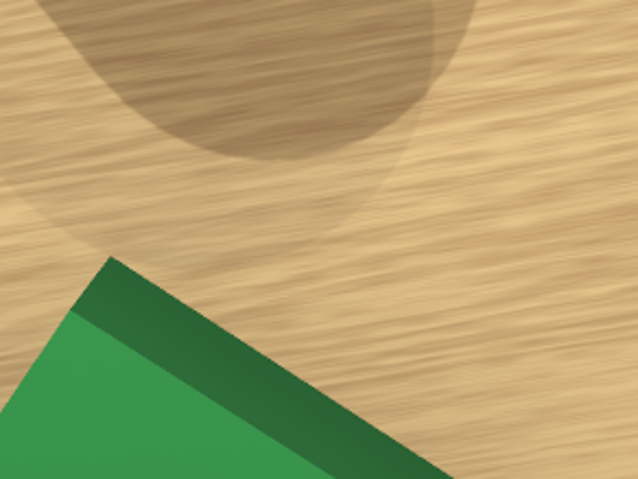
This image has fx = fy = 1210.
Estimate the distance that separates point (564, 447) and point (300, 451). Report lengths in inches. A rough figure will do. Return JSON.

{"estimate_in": 2}

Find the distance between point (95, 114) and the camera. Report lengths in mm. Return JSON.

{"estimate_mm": 210}

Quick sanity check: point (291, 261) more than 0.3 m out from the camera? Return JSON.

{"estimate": false}

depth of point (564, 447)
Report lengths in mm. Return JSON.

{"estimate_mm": 223}

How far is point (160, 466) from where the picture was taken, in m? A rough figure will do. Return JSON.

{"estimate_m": 0.20}

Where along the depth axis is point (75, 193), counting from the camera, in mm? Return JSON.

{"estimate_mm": 215}

